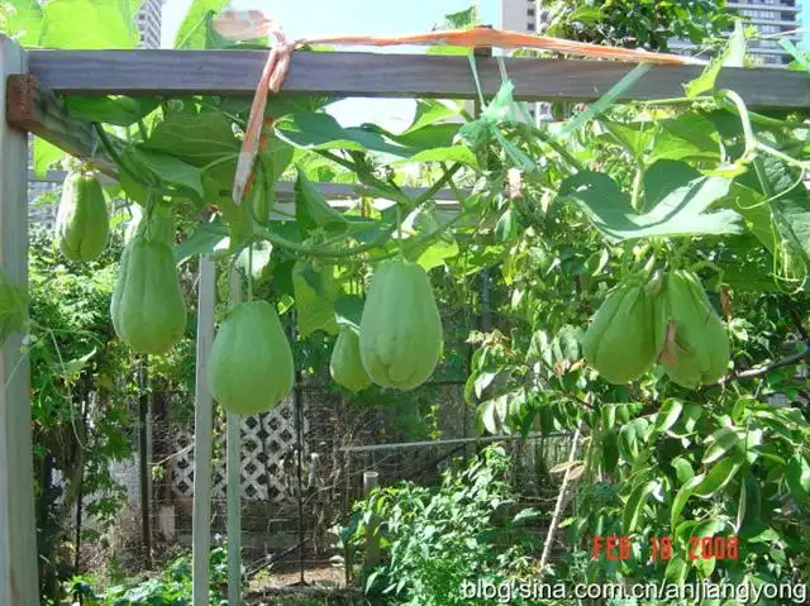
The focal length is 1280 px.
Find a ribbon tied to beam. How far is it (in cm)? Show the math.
Pixel: (456, 37)
Edge pixels: (258, 82), (695, 60)
Apparent span = √((695 - 258)² + (82 - 60)²) = 438 px
True span ≈ 53.1 cm
Distance = focal length · true span / apparent span = 1280 · 53.1 / 438 = 155.2 cm
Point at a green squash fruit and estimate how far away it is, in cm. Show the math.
Pixel: (400, 327)
Edge pixels: (400, 261), (400, 389)
Apparent span = 389 - 261 = 128 px
True span ≈ 15.0 cm
Distance = focal length · true span / apparent span = 1280 · 15.0 / 128 = 150.0 cm
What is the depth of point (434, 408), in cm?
545.8
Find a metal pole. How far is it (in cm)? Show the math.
Pixel: (143, 459)
Edge pixels: (143, 356), (148, 566)
Apparent span = √((148 - 143)² + (566 - 356)²) = 210 px
True span ≈ 77.9 cm
Distance = focal length · true span / apparent span = 1280 · 77.9 / 210 = 474.8 cm
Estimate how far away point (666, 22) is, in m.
3.682
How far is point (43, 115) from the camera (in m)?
1.611
